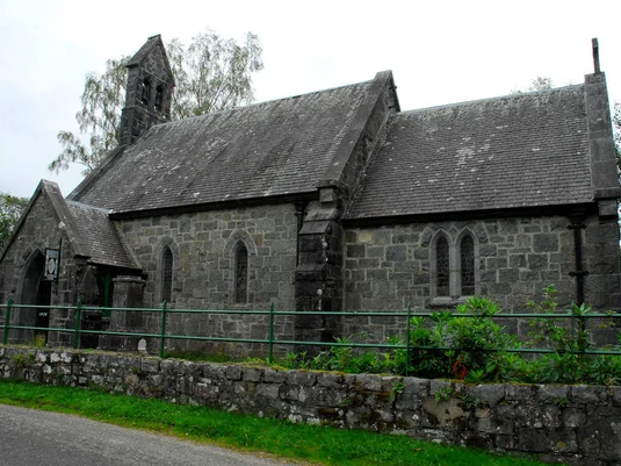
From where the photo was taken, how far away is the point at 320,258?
1397 centimetres

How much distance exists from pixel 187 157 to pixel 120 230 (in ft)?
12.4

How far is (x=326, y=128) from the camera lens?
1876 centimetres

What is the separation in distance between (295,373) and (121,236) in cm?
1243

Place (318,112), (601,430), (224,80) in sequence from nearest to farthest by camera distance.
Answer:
(601,430) < (318,112) < (224,80)

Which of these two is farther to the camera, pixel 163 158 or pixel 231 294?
pixel 163 158

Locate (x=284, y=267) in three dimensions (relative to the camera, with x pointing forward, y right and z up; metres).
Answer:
(15.76, -0.71, -0.97)

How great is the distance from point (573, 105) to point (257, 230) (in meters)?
9.95

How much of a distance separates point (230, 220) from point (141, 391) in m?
7.56

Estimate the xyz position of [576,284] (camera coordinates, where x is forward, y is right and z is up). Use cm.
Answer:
(1232, 586, -113)

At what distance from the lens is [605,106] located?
1473 centimetres

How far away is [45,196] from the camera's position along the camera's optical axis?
1702 cm

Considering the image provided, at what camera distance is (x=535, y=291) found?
12.7 m

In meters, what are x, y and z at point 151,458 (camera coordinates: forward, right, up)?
(6.97, -1.95, -2.77)

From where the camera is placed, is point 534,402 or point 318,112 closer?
point 534,402

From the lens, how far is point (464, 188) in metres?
14.4

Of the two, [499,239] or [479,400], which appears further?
[499,239]

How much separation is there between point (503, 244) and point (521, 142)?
152 inches

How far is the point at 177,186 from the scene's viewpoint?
1915cm

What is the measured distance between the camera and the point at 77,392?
1069 cm

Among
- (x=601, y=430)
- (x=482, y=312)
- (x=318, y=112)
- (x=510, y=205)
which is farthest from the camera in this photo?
(x=318, y=112)

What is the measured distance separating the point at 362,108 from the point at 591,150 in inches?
280

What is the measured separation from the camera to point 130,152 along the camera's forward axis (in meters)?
24.1
